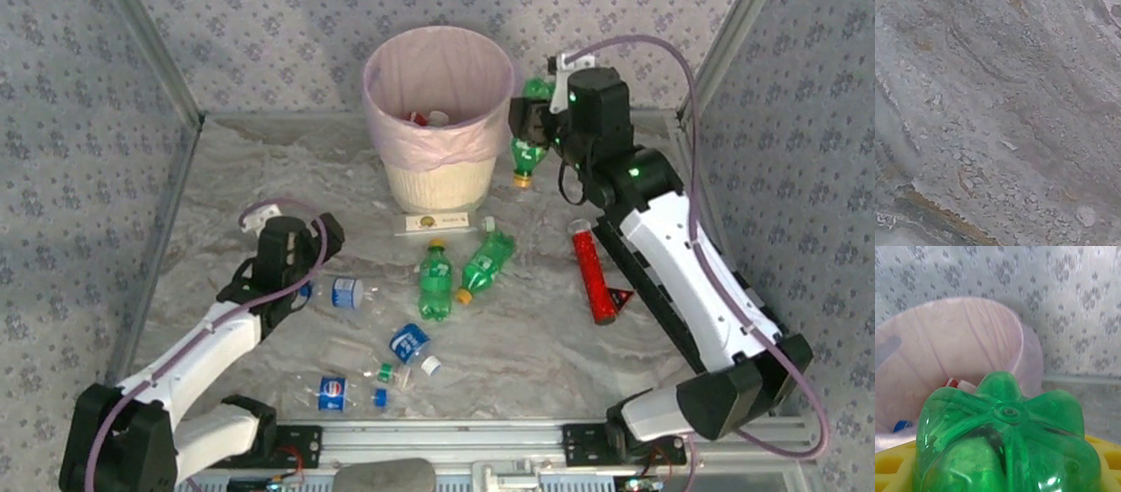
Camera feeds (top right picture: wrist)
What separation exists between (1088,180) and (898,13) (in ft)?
0.427

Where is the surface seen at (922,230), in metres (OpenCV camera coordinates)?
(-0.032, 0.047, 0.216)

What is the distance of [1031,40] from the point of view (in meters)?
0.273

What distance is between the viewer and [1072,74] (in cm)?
27.1

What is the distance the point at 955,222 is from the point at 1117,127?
10.6 cm

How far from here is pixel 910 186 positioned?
22.3 cm

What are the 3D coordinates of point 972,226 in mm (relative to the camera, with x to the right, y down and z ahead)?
(-11, 47, 222)

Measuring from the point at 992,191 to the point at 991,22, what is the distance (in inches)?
3.82

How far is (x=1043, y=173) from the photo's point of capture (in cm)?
24.1

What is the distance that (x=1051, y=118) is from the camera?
255mm

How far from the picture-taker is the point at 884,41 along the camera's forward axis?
0.249 meters

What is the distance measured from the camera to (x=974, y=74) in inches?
10.01

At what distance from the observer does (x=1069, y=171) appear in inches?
9.64

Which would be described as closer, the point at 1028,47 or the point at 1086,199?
the point at 1086,199

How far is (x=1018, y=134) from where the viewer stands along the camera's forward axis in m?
0.247

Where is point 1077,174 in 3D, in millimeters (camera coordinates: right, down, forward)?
(41, 27, 245)

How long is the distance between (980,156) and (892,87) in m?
0.053

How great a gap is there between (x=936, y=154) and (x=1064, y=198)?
6.7 cm

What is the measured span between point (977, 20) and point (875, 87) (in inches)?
2.67
